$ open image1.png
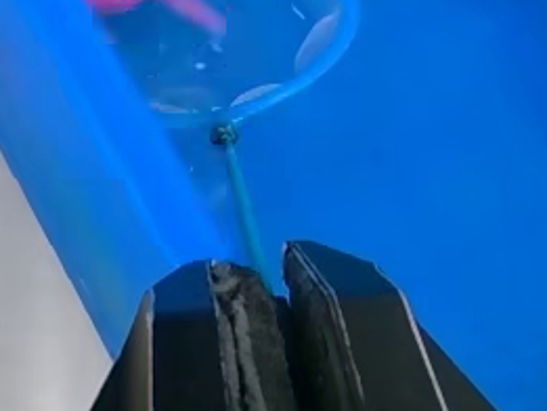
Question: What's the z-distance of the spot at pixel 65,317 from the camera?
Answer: 18.0 cm

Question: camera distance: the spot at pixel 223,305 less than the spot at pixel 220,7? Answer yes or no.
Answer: Yes

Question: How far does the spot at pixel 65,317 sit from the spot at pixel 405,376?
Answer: 12.7 cm

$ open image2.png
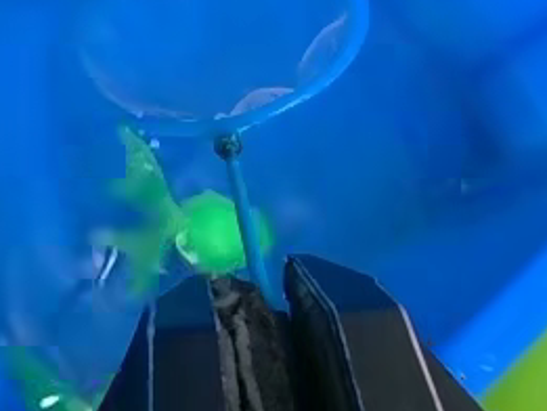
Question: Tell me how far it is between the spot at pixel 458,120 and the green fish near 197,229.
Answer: 9.5 cm

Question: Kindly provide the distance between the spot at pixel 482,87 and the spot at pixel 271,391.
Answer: 19.8 cm

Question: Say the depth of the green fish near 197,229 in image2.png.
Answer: 18.7 cm

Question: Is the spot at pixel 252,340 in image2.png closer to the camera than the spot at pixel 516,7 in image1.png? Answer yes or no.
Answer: Yes

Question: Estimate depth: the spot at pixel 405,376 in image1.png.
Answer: 6.8 cm

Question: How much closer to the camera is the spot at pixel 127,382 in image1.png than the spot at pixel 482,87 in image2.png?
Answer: 18.5 cm

